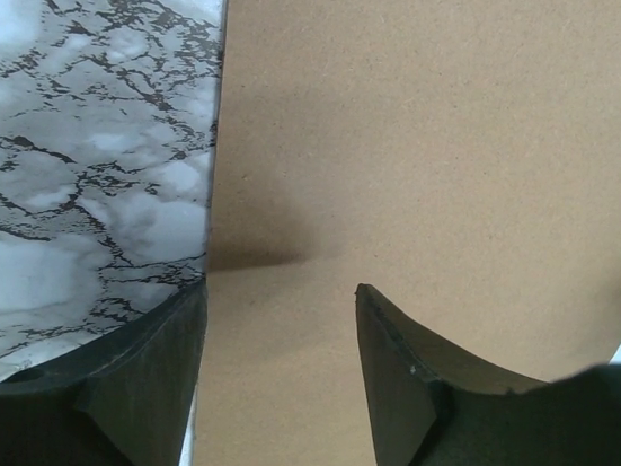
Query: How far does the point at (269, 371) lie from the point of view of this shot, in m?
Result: 0.180 m or so.
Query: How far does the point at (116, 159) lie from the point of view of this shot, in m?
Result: 0.115 m or so.
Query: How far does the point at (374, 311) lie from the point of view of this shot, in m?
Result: 0.115 m or so.
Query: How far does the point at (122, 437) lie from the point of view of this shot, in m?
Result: 0.079 m or so.
